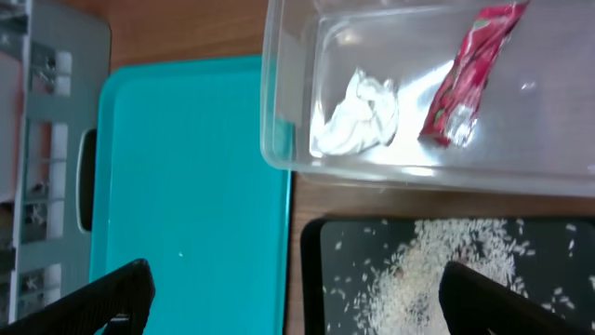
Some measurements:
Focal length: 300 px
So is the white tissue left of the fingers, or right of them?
right

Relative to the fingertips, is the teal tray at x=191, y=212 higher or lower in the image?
higher

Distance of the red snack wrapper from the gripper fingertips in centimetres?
25.4

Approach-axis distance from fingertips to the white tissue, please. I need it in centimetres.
20.3

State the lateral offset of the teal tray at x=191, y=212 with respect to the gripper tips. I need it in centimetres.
13.8 left

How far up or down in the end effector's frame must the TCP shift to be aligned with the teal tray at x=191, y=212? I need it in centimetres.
14.9 down

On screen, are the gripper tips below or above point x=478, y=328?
above

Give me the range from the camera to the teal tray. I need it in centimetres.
39.6

